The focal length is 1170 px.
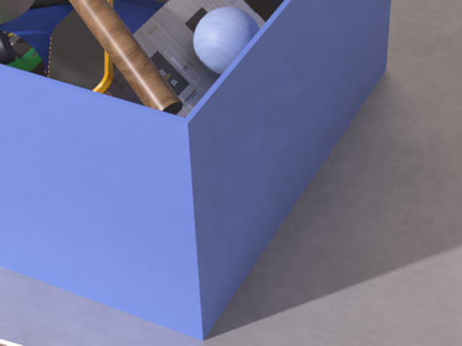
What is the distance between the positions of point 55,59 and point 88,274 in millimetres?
194

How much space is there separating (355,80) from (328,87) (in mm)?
77

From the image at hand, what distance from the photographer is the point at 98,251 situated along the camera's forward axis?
0.913 metres

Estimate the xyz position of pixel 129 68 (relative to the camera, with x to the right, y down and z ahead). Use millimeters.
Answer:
(-78, -80, 894)

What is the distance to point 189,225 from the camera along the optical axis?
84.2cm

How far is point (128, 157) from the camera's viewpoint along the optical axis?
0.827 metres

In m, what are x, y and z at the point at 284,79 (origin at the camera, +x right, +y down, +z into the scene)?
(0.043, -0.074, 0.924)

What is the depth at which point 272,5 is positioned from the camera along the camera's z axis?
110.0cm

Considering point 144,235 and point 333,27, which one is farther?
point 333,27

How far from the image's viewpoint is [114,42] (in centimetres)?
90.2

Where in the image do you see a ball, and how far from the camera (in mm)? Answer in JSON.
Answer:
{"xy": [223, 37], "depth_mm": 935}

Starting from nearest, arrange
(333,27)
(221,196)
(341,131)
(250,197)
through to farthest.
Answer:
(221,196) < (250,197) < (333,27) < (341,131)

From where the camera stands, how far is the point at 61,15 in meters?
1.171

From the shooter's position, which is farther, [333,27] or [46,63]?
[46,63]

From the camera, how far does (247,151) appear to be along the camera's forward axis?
0.893m

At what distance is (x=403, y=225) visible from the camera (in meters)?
1.013

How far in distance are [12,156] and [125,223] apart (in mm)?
102

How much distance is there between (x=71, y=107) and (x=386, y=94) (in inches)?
16.90
